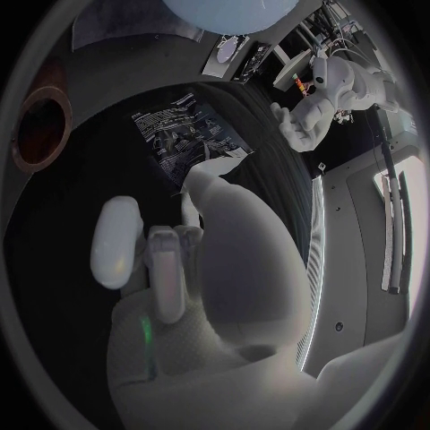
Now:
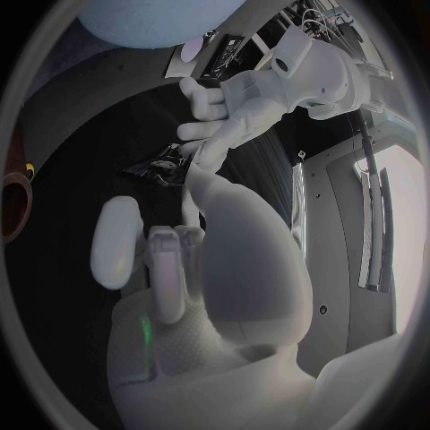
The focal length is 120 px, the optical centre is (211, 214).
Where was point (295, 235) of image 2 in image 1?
[313, 248]
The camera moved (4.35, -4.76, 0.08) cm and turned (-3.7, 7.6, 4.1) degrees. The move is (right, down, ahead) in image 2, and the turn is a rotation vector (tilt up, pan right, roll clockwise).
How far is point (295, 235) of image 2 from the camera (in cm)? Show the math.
Same point in image 1: (313, 248)
Lens distortion: too large to triangulate
Estimated depth ≈ 139.2 cm
